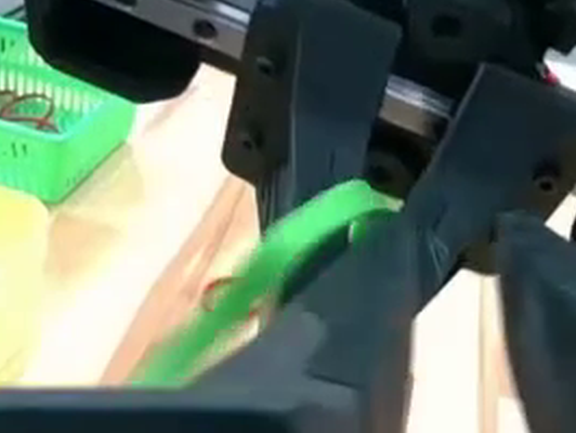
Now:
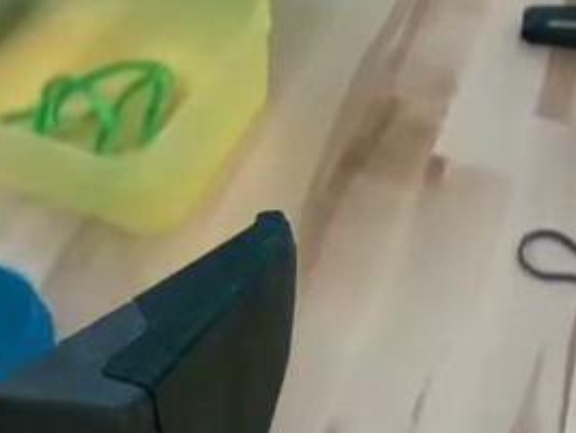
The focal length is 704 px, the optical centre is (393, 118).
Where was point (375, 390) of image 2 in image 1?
out of view
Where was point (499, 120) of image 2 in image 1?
hidden
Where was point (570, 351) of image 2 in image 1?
out of view
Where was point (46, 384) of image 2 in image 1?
on the gripper
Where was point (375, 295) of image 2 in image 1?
out of view
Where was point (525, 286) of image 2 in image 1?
out of view
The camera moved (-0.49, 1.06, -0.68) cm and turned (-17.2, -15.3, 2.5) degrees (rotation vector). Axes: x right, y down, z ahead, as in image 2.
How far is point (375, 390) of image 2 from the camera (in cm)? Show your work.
Same point in image 1: out of view, so can't triangulate
Depth by eye ≈ 27.8 cm
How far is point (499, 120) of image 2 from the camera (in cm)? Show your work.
Same point in image 1: hidden, so can't triangulate
Depth by eye ≈ 37.5 cm
